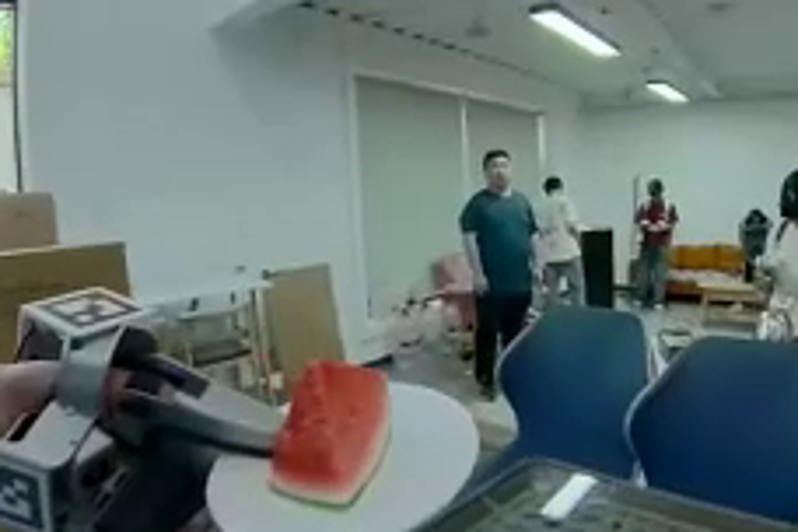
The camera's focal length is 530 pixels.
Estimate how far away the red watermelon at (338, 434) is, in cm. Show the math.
True span ≈ 5.3 cm
Endpoints: (288, 418), (381, 449)
Span in pixels = √((381 - 288)² + (449 - 418)²) = 98 px
Distance = focal length · true span / span in pixels = 530 · 5.3 / 98 = 28.7 cm
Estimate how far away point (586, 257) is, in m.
5.265
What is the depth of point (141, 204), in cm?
291.5
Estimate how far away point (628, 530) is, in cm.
69.2
